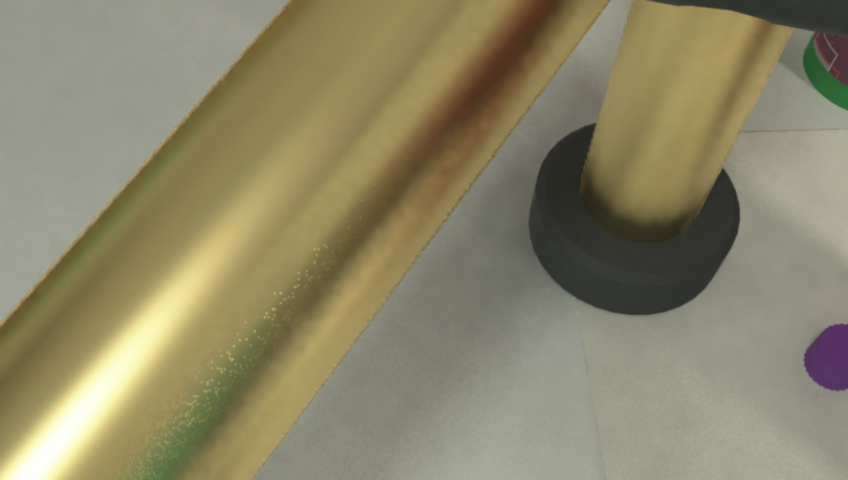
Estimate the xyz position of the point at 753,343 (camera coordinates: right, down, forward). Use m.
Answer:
(0.151, 0.047, 0.396)

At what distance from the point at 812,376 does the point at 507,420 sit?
139 millimetres

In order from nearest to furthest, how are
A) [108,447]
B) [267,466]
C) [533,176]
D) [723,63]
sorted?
1. [108,447]
2. [723,63]
3. [267,466]
4. [533,176]

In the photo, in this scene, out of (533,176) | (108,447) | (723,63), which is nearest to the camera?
(108,447)

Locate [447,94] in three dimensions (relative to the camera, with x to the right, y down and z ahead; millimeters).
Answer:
(4, -28, 163)

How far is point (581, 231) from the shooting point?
0.385 m

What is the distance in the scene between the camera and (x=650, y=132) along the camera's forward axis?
12.79 inches

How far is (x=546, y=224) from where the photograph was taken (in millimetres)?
391

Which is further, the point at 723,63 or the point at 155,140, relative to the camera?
the point at 155,140

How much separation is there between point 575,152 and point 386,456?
16.5 centimetres

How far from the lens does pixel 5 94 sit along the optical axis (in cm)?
47.0

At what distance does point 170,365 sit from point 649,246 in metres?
0.279

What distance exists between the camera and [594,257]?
1.240 feet

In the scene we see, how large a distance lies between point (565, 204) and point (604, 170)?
0.118 feet

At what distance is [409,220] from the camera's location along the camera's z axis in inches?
6.45

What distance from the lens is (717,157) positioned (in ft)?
1.107

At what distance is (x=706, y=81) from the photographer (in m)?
0.295

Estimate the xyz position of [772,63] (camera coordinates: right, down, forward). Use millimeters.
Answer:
(121, -61, 300)

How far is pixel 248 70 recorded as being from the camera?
163 mm

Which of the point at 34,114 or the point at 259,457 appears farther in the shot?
the point at 34,114

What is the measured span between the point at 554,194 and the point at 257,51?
0.248 m

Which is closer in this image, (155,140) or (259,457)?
(259,457)

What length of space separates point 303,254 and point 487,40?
0.182ft
